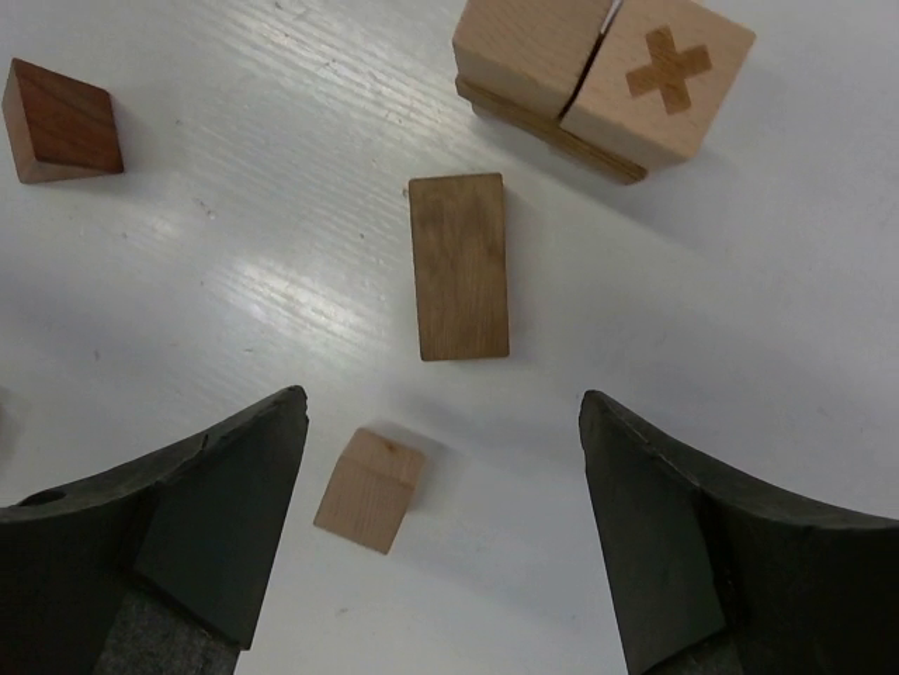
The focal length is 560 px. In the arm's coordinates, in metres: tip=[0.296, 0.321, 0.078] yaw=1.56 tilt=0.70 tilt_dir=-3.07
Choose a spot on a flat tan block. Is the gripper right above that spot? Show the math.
Flat tan block: at (458, 284)
Where the gripper would land: (453, 371)
Gap right in the image ≈ 0.002 m
Gap up in the image ≈ 0.028 m
Image right, in the arm's axes = (cos(yaw), sin(yaw)) = (cos(1.56), sin(1.56)) = (0.011, 1.000)
Image up, in the arm's axes = (-sin(yaw), cos(yaw)) = (-1.000, 0.011)
Move = gap right × image right + gap up × image up = 0.002 × (0.011, 1.000) + 0.028 × (-1.000, 0.011) = (-0.028, 0.002) m
Goal = tip + move = (0.296, 0.321) + (-0.028, 0.002) = (0.268, 0.323) m
Distance to move = √((-0.028)² + 0.002²) = 0.028 m
Lined up (within 0.02 m)? 0.028 ≥ 0.02, so no
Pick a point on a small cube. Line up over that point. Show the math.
Small cube: at (370, 488)
Where the gripper would land: (453, 371)
Gap right in the image ≈ -0.030 m
Gap up in the image ≈ -0.043 m
Image right, in the arm's axes = (cos(yaw), sin(yaw)) = (cos(1.56), sin(1.56)) = (0.011, 1.000)
Image up, in the arm's axes = (-sin(yaw), cos(yaw)) = (-1.000, 0.011)
Move = gap right × image right + gap up × image up = -0.030 × (0.011, 1.000) + (-0.043) × (-1.000, 0.011) = (0.043, -0.030) m
Goal = tip + move = (0.296, 0.321) + (0.043, -0.030) = (0.339, 0.291) m
Distance to move = √(0.043² + (-0.030)²) = 0.052 m
Already lined up (within 0.02 m)? 0.052 ≥ 0.02, so no
